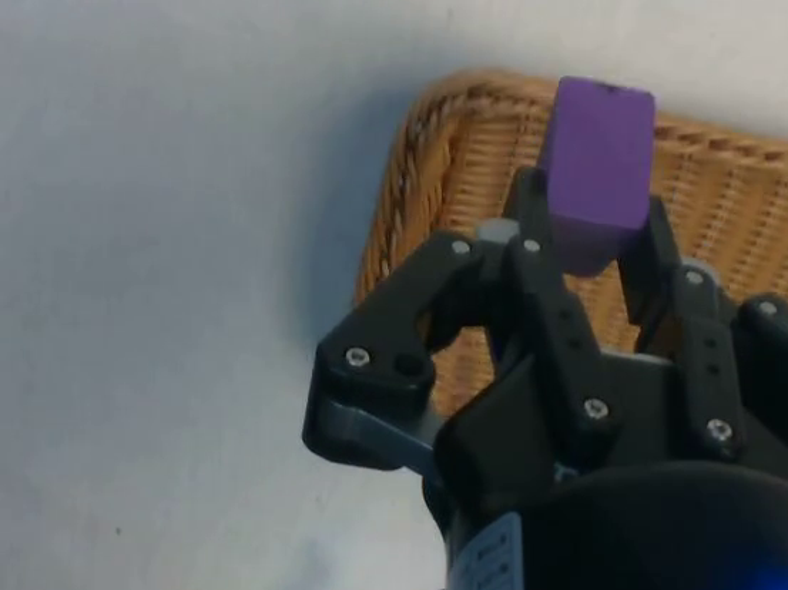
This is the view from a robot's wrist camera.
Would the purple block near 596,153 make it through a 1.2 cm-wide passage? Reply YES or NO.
NO
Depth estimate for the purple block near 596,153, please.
21.7 cm
